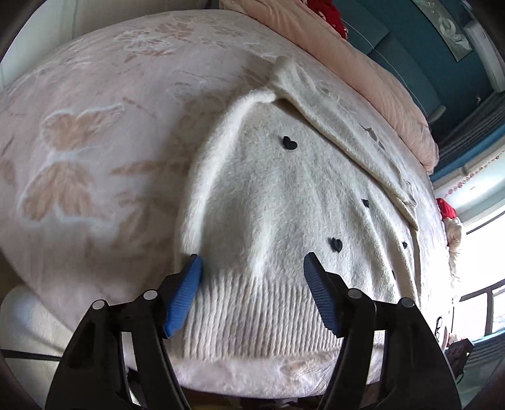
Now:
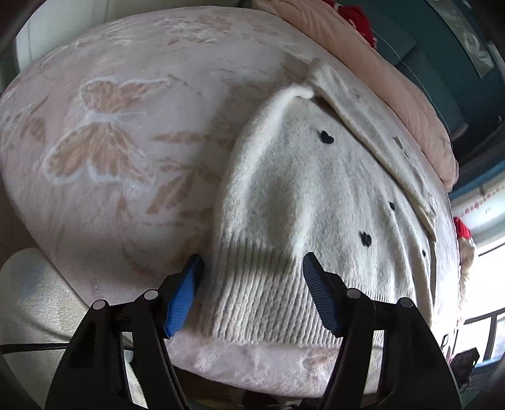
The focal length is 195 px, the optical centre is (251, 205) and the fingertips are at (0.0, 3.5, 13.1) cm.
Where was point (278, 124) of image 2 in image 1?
[235, 139]
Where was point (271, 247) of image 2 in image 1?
[230, 272]
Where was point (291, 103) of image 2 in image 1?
[250, 112]
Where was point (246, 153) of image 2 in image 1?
[201, 179]
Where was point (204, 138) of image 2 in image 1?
[158, 166]
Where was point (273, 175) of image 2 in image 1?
[228, 196]
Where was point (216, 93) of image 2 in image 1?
[171, 113]
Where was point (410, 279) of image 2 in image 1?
[389, 276]
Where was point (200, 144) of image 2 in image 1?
[155, 173]
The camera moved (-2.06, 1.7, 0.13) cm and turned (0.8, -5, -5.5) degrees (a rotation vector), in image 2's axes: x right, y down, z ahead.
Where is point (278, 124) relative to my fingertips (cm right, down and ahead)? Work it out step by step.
In image 1: (235, 139)
Lens distortion: too large to triangulate
Estimated depth ≈ 18.4 cm
Right of the camera ≈ 2.7 cm
Down from the camera ≈ -8.2 cm
Offset = (right, down, depth) - fingertips = (2.7, -8.2, 18.4) - (0.0, 3.5, 13.1) = (2.7, -11.7, 5.3) cm
Would the fingertips close on that exact spot? no
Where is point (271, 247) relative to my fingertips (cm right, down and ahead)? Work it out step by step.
In image 1: (230, 272)
Lens distortion: small
With the camera's turn undone = (230, 272) rotated by (-0.8, 5, 5.5) degrees = (241, 273)
Shift in x = 241 - 271 = -30 px
Pixels from centre = 241 - 251 = -10 px
Depth = (focal length · move right - pixels from centre · move ahead) / shift = (195 · (-2.06) - (-10) · 0.13) / (-30) = (-401.7 - (-1.3)) / (-30) = -400.4 / (-30) = 13.3 cm
Right of the camera = (x - centre x) · depth / focal length = (271 - 251) · 13.3 / 195 = 1.4 cm
Down from the camera = (y - centre y) · depth / focal length = (247 - 205) · 13.3 / 195 = 2.9 cm
Offset = (right, down, depth) - fingertips = (1.4, 2.9, 13.3) - (0.0, 3.5, 13.1) = (1.4, -0.6, 0.2) cm
Would the fingertips close on that exact spot? yes
